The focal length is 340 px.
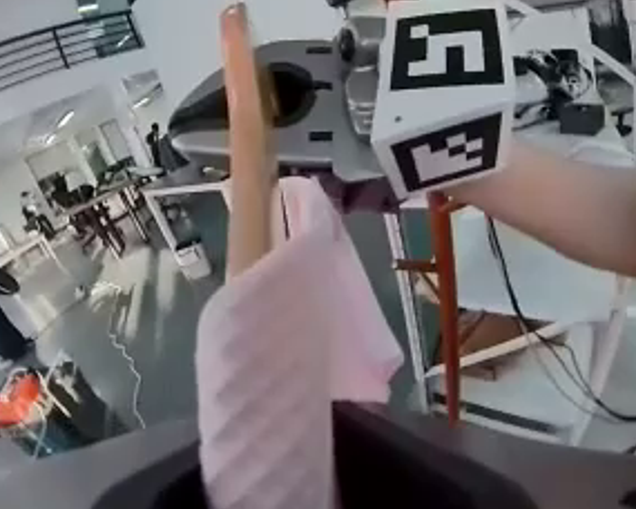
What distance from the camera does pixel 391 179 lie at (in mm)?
170

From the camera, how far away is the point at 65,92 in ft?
14.061

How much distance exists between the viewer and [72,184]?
10.472ft

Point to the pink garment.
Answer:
(268,436)

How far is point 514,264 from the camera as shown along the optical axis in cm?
104.3

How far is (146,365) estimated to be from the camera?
71.74 inches

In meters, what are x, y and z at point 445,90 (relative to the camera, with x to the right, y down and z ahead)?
(0.057, -0.073, 0.136)

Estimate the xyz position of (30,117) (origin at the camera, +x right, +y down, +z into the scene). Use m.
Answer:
(-4.599, -2.190, 4.123)

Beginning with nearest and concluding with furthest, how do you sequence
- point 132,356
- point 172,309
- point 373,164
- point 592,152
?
point 373,164
point 592,152
point 132,356
point 172,309

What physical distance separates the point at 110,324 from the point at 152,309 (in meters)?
0.398

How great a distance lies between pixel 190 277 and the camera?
100.97 inches

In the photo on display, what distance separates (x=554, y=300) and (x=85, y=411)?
74.35 inches

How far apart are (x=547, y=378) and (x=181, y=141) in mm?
1524

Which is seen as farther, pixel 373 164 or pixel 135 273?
pixel 135 273

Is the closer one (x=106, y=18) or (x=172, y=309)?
(x=172, y=309)

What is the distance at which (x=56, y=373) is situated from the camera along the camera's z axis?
1.201 m

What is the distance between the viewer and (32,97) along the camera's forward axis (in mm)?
3906

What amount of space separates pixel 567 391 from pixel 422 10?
1.482 metres
